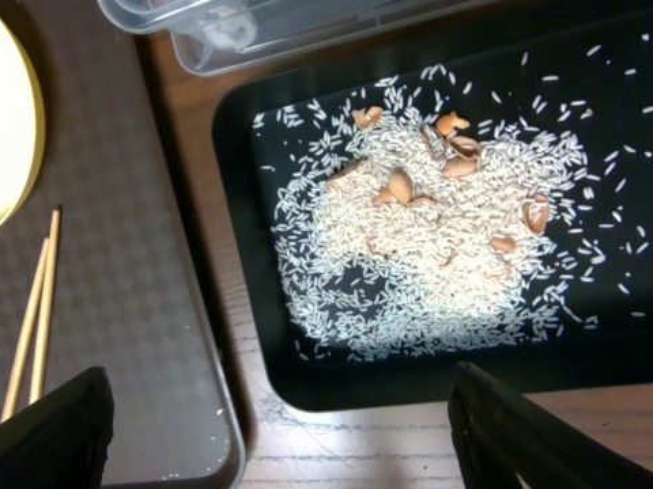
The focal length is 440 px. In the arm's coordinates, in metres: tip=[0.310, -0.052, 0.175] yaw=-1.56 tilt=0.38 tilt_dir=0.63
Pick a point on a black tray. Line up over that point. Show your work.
Black tray: at (649, 351)
Where the gripper would land: (340, 263)
Offset right in the image ≈ 0.165 m
Offset up in the image ≈ -0.038 m
Image right, in the arm's axes = (cos(yaw), sin(yaw)) = (cos(-1.56), sin(-1.56)) = (0.011, -1.000)
Image up, in the arm's axes = (-sin(yaw), cos(yaw)) = (1.000, 0.011)
Move = offset right × image right + offset up × image up = 0.165 × (0.011, -1.000) + (-0.038) × (1.000, 0.011) = (-0.036, -0.165) m
New position = tip + move = (0.310, -0.052) + (-0.036, -0.165) = (0.274, -0.217) m
Length of the move = √((-0.036)² + (-0.165)²) = 0.169 m
Already lined up (within 0.02 m)? 0.169 ≥ 0.02, so no
